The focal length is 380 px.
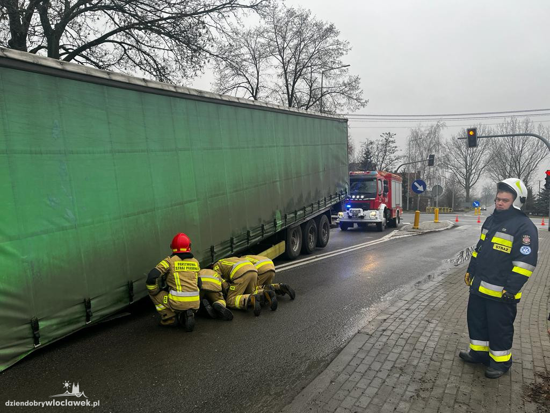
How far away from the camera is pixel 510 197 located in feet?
12.4

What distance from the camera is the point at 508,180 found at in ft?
12.9

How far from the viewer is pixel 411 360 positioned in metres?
4.07

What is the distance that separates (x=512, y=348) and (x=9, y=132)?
5810mm

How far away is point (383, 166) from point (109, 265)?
54.1 m

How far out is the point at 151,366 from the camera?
13.3ft

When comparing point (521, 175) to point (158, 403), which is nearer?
point (158, 403)

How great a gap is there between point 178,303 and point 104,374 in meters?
1.28

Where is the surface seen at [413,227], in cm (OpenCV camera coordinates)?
(715, 107, 1977)

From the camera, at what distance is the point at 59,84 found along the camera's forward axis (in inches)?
166

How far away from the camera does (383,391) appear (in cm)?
348

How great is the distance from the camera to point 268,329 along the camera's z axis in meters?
5.16

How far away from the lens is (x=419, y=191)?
63.0ft

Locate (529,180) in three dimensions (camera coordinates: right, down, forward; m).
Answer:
(39.97, -4.09, 60.00)

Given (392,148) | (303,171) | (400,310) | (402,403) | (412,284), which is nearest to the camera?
(402,403)

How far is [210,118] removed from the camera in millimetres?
6613

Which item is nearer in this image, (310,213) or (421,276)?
(421,276)

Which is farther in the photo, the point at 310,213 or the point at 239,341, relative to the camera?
the point at 310,213

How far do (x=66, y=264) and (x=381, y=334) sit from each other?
383cm

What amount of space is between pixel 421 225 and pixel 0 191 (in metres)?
21.5

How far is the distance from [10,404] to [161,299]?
78.6 inches

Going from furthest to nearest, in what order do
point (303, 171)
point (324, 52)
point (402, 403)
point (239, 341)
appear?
point (324, 52)
point (303, 171)
point (239, 341)
point (402, 403)

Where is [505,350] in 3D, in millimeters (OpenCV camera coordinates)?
(2201, 1379, 3658)
